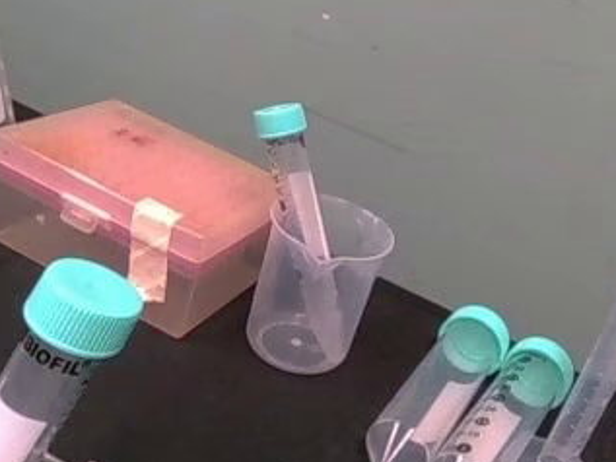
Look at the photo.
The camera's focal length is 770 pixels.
How far back from the lens is the spot at pixel (x=170, y=200)?
a) 35.5 cm
b) 56.5 cm
Answer: a
Does the spot at pixel (x=420, y=88) appear deeper in the image than the spot at pixel (x=325, y=239)?
a) No
b) Yes
Answer: b
How far is the spot at pixel (x=55, y=356) from the spot at pixel (x=203, y=63)?
a) 32.3 cm
b) 16.3 cm
c) 64.0 cm
Answer: c
Is the spot at pixel (x=203, y=63) or the spot at pixel (x=55, y=356) the nearer one?
a) the spot at pixel (x=55, y=356)
b) the spot at pixel (x=203, y=63)
Answer: a
